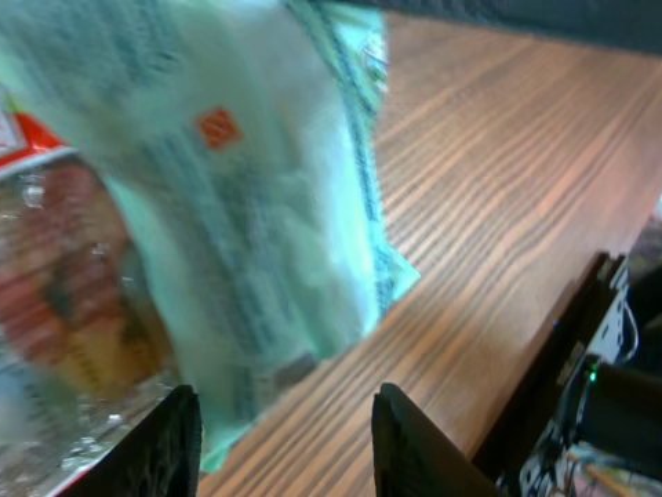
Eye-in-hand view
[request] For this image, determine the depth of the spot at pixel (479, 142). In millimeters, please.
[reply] approximately 242 mm
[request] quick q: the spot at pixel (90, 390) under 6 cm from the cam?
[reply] no
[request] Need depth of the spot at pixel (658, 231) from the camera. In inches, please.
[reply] approximately 77.5 in
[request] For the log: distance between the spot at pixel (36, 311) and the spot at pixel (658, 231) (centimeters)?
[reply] approximately 235.2 cm
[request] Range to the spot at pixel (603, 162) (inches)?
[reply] approximately 15.5 in
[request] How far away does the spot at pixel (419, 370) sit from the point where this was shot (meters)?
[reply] approximately 0.236 m
